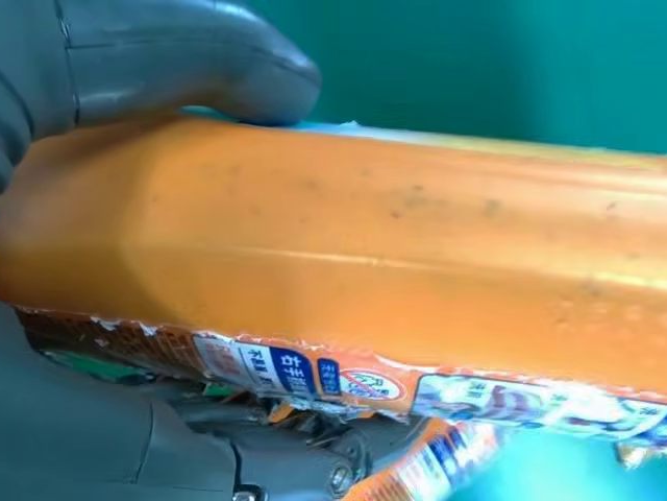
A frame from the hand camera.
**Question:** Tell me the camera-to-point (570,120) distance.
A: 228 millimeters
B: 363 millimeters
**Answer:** A

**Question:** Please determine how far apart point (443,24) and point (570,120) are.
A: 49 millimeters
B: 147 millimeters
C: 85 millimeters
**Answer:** C

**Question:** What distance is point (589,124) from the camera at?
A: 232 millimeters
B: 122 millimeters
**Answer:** A

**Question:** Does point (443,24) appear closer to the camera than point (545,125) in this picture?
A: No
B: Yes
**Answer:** B

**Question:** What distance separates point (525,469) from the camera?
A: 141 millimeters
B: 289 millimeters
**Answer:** B

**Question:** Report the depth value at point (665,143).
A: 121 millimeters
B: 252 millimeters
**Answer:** B

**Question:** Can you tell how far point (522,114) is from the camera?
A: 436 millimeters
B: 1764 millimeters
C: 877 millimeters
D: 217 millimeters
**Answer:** D

